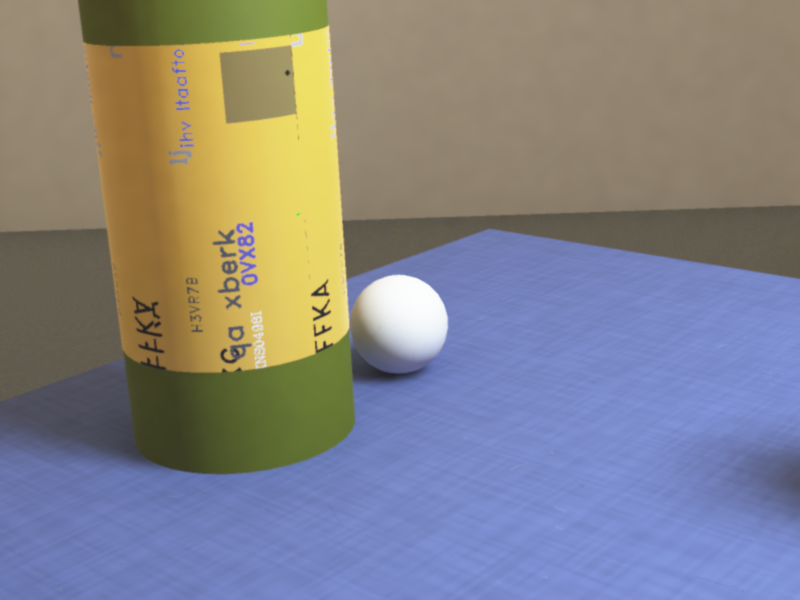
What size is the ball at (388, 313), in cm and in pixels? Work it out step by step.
Physical span ≈ 4.2 cm
Edges: (364, 289), (432, 358)
Span in pixels = √((432 − 364)² + (358 − 289)²) = 97 px
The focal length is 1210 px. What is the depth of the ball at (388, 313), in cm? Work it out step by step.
Distance = focal length × physical span / span in pixels = 1210 × 4.2 / 97 = 52.4 cm
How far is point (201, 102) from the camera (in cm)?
40.3
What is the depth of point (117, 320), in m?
2.967
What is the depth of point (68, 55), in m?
3.726
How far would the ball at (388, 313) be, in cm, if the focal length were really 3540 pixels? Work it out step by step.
Distance = focal length × physical span / span in pixels = 3540 × 4.2 / 97 = 153.3 cm
